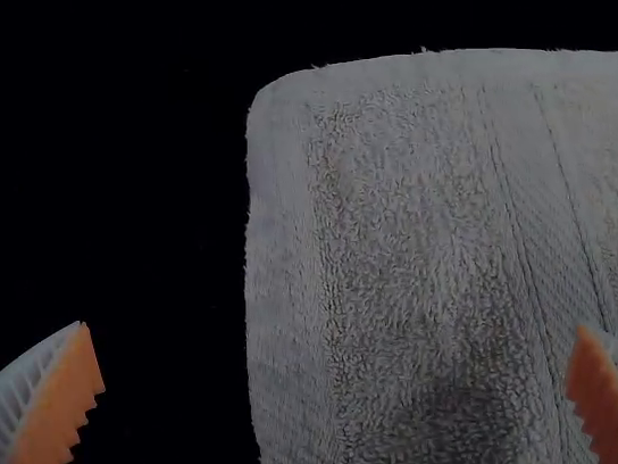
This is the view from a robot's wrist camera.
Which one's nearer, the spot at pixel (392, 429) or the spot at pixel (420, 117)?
The spot at pixel (392, 429).
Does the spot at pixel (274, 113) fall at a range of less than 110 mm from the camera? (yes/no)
No.
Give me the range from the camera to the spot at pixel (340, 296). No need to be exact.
Roughly 147 mm.
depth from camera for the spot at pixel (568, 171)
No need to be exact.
Roughly 157 mm.
